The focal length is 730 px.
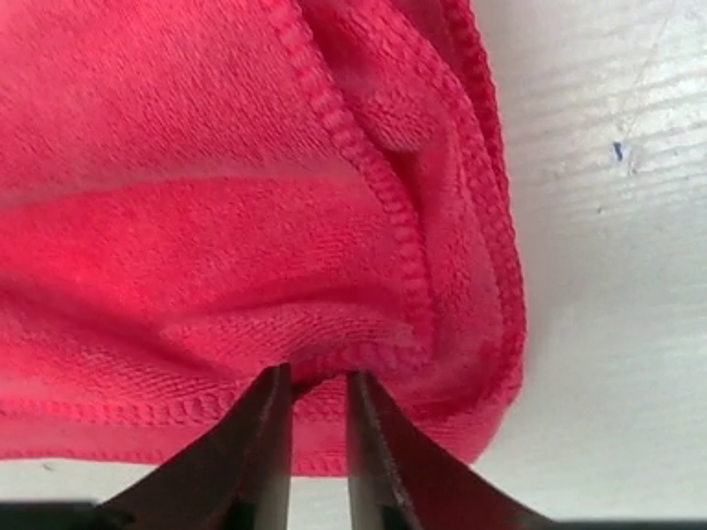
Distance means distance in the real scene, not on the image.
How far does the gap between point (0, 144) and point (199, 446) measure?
7.3 centimetres

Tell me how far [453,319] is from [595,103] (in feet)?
0.17

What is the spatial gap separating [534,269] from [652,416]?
4.9 centimetres

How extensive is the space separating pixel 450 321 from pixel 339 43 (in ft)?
0.21

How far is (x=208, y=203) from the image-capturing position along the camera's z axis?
155mm

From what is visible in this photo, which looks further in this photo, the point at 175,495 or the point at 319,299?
the point at 319,299

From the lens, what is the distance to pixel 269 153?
0.13 metres

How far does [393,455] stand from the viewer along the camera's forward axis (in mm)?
96

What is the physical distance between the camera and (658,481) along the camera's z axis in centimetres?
18.4

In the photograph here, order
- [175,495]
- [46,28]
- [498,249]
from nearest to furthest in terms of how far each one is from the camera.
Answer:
[175,495] < [46,28] < [498,249]

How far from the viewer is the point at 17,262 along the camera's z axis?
6.59 inches

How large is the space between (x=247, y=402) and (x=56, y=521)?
82 millimetres

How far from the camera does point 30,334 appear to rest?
0.543 ft

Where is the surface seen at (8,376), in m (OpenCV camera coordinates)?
(-0.084, 0.027, 0.171)

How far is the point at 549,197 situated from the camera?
0.528ft

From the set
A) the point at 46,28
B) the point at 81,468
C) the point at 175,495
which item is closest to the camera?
the point at 175,495

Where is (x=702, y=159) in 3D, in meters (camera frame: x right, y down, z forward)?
(0.072, -0.022, 0.153)

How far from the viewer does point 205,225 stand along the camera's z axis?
0.16 meters

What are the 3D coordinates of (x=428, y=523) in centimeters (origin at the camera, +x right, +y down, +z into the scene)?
(0.7, 2.6, 7.1)

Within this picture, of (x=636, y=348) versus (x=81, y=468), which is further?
(x=81, y=468)

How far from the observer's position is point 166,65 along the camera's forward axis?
122 millimetres

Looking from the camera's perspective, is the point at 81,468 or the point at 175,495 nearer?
the point at 175,495

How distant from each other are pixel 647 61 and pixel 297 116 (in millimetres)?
74
